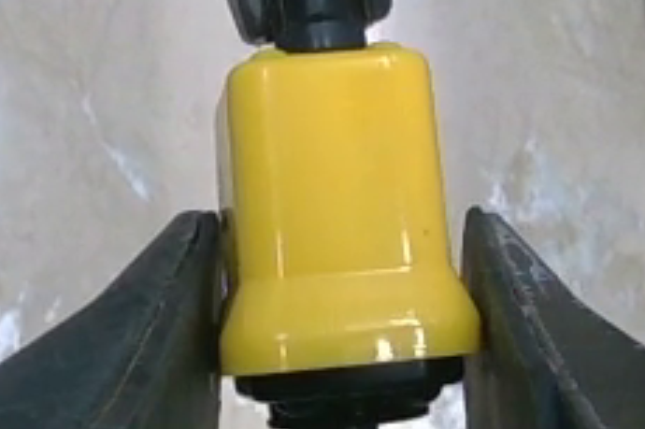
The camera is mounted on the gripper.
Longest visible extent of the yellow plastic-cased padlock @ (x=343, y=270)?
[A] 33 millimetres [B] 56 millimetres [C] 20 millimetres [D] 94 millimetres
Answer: [A]
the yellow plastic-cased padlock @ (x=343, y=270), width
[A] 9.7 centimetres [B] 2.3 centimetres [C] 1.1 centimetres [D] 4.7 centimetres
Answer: [B]
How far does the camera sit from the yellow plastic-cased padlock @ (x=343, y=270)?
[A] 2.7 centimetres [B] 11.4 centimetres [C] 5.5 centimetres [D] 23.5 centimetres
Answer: [B]
